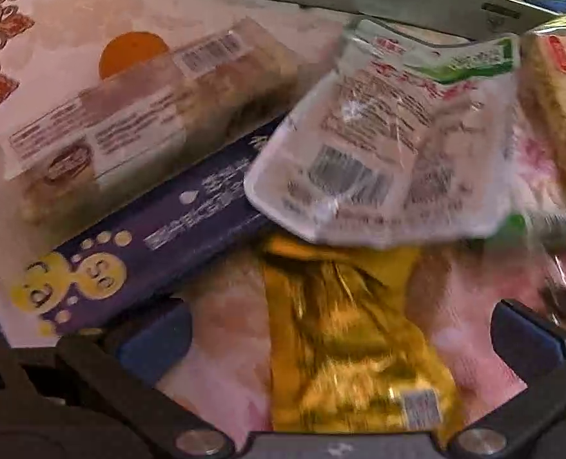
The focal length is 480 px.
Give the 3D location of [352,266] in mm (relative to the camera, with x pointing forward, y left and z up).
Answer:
(162, -24, -13)

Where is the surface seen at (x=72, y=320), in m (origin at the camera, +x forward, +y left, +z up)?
(0.138, 0.067, -0.029)

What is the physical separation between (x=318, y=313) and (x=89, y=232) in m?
0.080

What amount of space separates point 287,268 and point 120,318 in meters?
0.060

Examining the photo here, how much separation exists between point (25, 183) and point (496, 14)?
24.6 cm

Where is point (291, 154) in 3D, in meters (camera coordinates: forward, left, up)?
(0.171, -0.003, 0.027)

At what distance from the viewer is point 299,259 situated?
166 mm

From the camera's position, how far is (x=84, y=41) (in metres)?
0.212

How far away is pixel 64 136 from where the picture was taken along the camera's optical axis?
147 millimetres

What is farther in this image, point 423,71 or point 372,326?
point 423,71

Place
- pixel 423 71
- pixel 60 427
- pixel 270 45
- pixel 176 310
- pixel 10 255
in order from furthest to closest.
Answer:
pixel 423 71 → pixel 270 45 → pixel 10 255 → pixel 176 310 → pixel 60 427

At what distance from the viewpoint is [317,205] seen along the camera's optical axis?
16.5cm

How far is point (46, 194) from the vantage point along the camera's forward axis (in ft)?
0.453

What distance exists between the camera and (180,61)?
17.1cm

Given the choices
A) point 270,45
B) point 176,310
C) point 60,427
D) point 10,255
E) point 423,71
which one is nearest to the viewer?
point 60,427

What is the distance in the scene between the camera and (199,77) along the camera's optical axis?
0.554ft

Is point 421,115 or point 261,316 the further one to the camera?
point 421,115

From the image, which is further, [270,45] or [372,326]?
[270,45]

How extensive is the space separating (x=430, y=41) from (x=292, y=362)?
0.193 m

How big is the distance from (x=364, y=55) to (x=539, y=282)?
0.442 ft

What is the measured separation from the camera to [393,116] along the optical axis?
19.6 cm

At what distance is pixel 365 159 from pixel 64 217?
111 mm

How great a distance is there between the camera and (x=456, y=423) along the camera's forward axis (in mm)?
142
